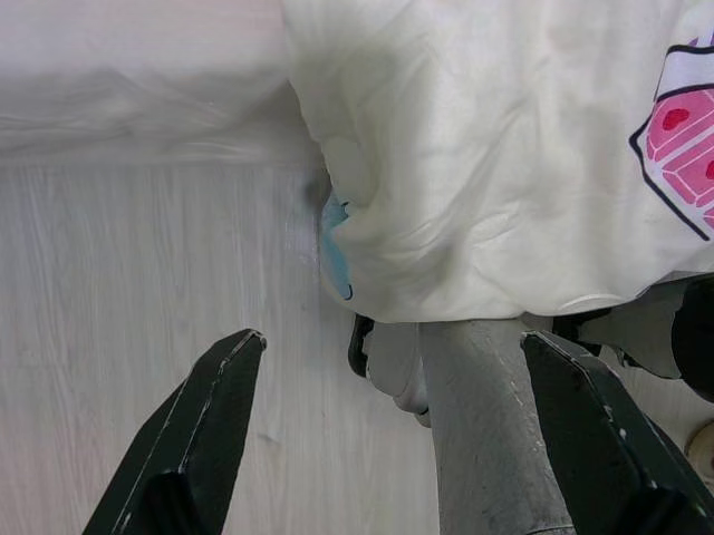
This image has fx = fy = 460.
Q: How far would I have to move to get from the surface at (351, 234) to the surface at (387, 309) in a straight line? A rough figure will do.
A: My estimate is 6 centimetres.
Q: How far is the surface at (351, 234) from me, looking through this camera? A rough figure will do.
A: The depth is 22 centimetres.
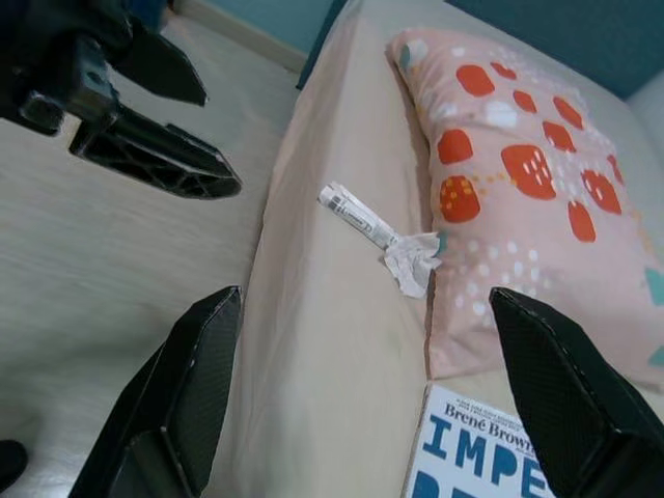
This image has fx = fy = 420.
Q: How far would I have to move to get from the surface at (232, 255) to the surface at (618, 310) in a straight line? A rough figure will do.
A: My estimate is 74 centimetres.
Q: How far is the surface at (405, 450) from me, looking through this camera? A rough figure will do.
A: The depth is 45 centimetres.
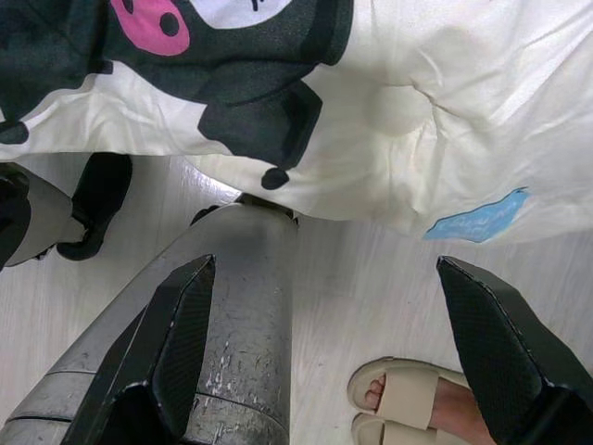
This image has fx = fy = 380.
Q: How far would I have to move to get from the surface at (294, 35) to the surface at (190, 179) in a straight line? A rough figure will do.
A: My estimate is 52 centimetres.
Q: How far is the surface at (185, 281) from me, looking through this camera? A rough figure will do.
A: The depth is 9 centimetres.
